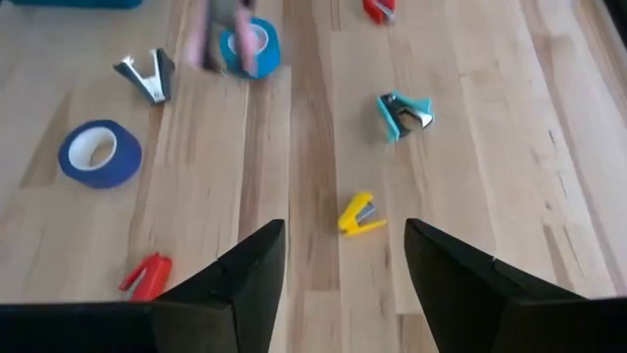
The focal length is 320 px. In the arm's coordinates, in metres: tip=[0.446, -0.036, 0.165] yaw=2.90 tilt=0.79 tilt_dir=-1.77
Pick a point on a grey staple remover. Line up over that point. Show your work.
Grey staple remover: pixel (155, 90)
Going straight down, the gripper lands at: (342, 285)
Gap right in the image ≈ -0.185 m
Gap up in the image ≈ 0.187 m
Image right, in the arm's axes = (cos(yaw), sin(yaw)) = (cos(2.90), sin(2.90)) = (-0.971, 0.239)
Image up, in the arm's axes = (-sin(yaw), cos(yaw)) = (-0.239, -0.971)
Move = gap right × image right + gap up × image up = -0.185 × (-0.971, 0.239) + 0.187 × (-0.239, -0.971) = (0.135, -0.226) m
New position = tip + move = (0.446, -0.036) + (0.135, -0.226) = (0.581, -0.262) m
Distance to move = √(0.135² + (-0.226)²) = 0.263 m
Lined up before moving (within 0.02 m)? 0.263 ≥ 0.02, so no
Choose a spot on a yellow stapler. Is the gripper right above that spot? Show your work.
Yellow stapler: pixel (358, 213)
Going straight down, the gripper lands at: (342, 285)
Gap right in the image ≈ 0.015 m
Gap up in the image ≈ 0.056 m
Image right, in the arm's axes = (cos(yaw), sin(yaw)) = (cos(2.90), sin(2.90)) = (-0.971, 0.239)
Image up, in the arm's axes = (-sin(yaw), cos(yaw)) = (-0.239, -0.971)
Move = gap right × image right + gap up × image up = 0.015 × (-0.971, 0.239) + 0.056 × (-0.239, -0.971) = (-0.028, -0.051) m
New position = tip + move = (0.446, -0.036) + (-0.028, -0.051) = (0.418, -0.087) m
Distance to move = √((-0.028)² + (-0.051)²) = 0.058 m
Lined up (within 0.02 m)? 0.058 ≥ 0.02, so no
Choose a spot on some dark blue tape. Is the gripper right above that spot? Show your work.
Dark blue tape: pixel (98, 155)
Going straight down, the gripper lands at: (342, 285)
Gap right in the image ≈ -0.237 m
Gap up in the image ≈ 0.121 m
Image right, in the arm's axes = (cos(yaw), sin(yaw)) = (cos(2.90), sin(2.90)) = (-0.971, 0.239)
Image up, in the arm's axes = (-sin(yaw), cos(yaw)) = (-0.239, -0.971)
Move = gap right × image right + gap up × image up = -0.237 × (-0.971, 0.239) + 0.121 × (-0.239, -0.971) = (0.201, -0.174) m
New position = tip + move = (0.446, -0.036) + (0.201, -0.174) = (0.647, -0.210) m
Distance to move = √(0.201² + (-0.174)²) = 0.266 m
Lined up (within 0.02 m)? 0.266 ≥ 0.02, so no
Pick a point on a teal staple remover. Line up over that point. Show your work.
Teal staple remover: pixel (408, 109)
Going straight down, the gripper lands at: (342, 285)
Gap right in the image ≈ 0.067 m
Gap up in the image ≈ 0.158 m
Image right, in the arm's axes = (cos(yaw), sin(yaw)) = (cos(2.90), sin(2.90)) = (-0.971, 0.239)
Image up, in the arm's axes = (-sin(yaw), cos(yaw)) = (-0.239, -0.971)
Move = gap right × image right + gap up × image up = 0.067 × (-0.971, 0.239) + 0.158 × (-0.239, -0.971) = (-0.103, -0.137) m
New position = tip + move = (0.446, -0.036) + (-0.103, -0.137) = (0.343, -0.173) m
Distance to move = √((-0.103)² + (-0.137)²) = 0.171 m
Lined up before moving (within 0.02 m)? 0.171 ≥ 0.02, so no
